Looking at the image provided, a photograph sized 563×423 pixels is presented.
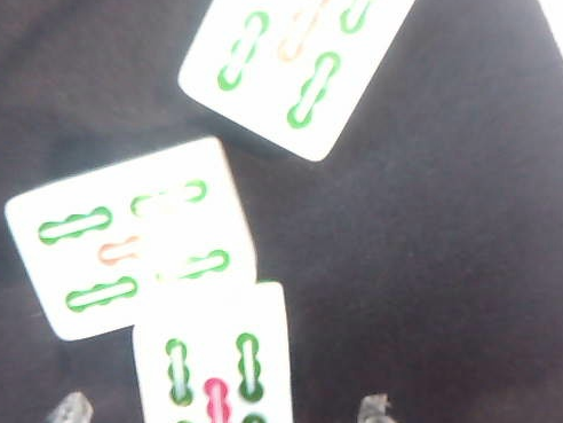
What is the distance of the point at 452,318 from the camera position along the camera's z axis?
136 millimetres

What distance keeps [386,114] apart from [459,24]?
0.03 m

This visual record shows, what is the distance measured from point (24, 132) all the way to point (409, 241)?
97mm

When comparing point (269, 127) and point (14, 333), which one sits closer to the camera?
point (269, 127)

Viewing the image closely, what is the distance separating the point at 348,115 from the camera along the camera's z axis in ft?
0.34

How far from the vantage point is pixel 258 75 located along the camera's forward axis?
101mm

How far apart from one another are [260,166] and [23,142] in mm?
56

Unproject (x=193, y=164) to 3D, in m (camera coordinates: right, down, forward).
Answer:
(-0.018, -0.009, 0.103)

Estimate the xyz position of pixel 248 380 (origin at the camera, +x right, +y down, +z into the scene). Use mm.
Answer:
(-7, 37, 114)

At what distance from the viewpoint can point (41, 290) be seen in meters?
0.11

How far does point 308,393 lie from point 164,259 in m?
0.06

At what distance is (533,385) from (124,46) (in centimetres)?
13.5

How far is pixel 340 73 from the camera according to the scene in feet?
0.33

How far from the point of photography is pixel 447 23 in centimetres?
12.2

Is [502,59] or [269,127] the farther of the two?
[502,59]

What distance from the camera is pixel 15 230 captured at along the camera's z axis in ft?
0.35

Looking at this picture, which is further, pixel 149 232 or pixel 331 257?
pixel 331 257

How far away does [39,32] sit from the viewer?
0.12 m

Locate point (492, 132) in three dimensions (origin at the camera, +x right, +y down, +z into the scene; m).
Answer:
(0.051, -0.019, 0.127)

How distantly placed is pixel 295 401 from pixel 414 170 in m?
0.07

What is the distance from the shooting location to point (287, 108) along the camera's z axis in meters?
0.10
